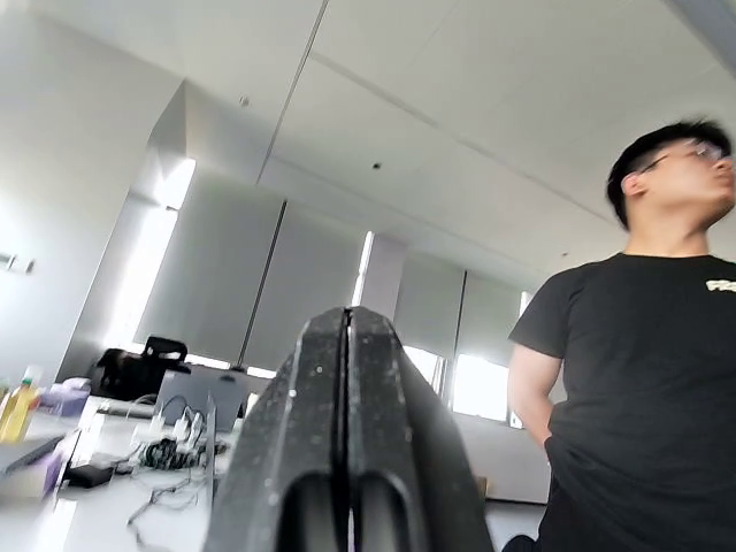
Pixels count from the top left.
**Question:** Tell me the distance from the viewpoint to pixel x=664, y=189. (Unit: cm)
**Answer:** 66.4 cm

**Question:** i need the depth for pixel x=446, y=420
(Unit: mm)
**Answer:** 62 mm

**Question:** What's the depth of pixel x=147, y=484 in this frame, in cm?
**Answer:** 87.3 cm

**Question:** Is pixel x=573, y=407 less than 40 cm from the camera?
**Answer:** No

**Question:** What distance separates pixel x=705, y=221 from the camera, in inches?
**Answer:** 25.0 in

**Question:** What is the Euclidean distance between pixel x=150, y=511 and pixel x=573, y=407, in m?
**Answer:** 0.858 m

